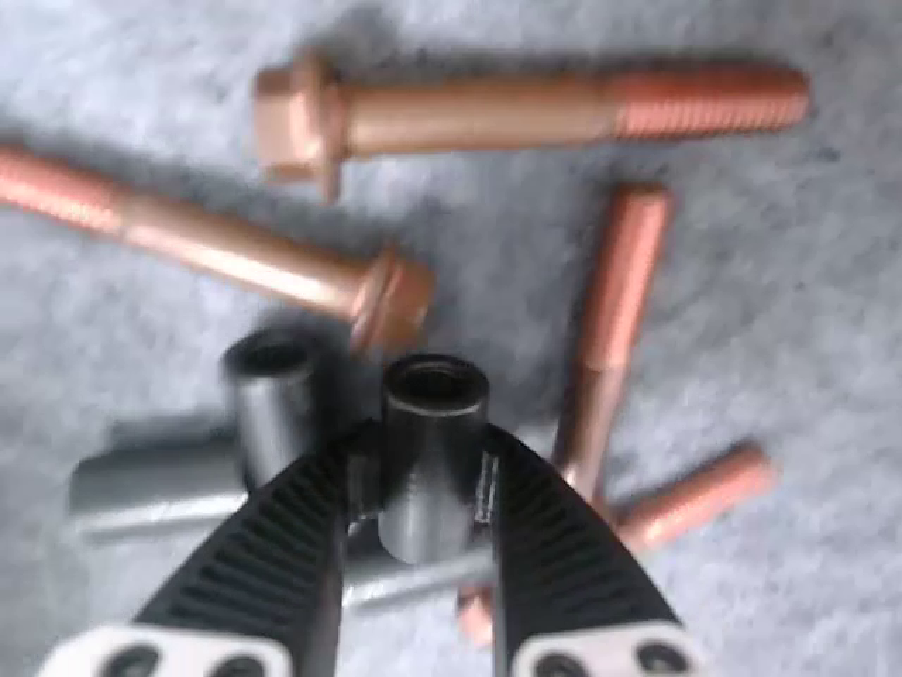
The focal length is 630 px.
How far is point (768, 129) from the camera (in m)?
0.091
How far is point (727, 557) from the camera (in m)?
0.151
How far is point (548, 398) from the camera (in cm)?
12.5
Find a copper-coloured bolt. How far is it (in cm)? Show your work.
Location: (317, 123)
Edges: (256, 126), (697, 135)
Size in the image = √((697 − 256)² + (135 − 126)²) = 441 px
Physical size ≈ 6.1 cm
Depth = focal length × physical size / size in the image = 630 × 6.1 / 441 = 8.7 cm
